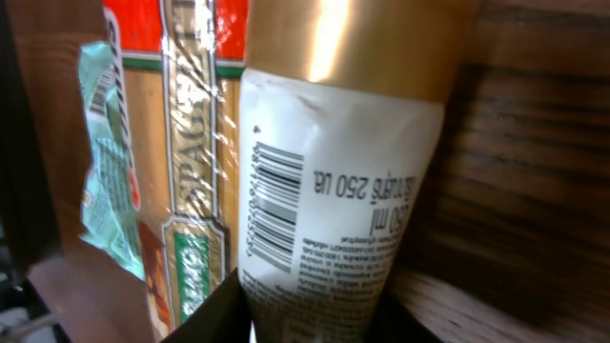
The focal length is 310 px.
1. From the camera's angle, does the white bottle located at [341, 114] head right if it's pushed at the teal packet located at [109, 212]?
No
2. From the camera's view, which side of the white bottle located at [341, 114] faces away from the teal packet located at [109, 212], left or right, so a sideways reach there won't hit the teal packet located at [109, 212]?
Right
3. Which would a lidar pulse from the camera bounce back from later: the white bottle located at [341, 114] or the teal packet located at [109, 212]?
The teal packet
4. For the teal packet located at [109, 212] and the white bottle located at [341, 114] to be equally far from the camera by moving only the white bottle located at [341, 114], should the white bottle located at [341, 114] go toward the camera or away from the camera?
Away from the camera
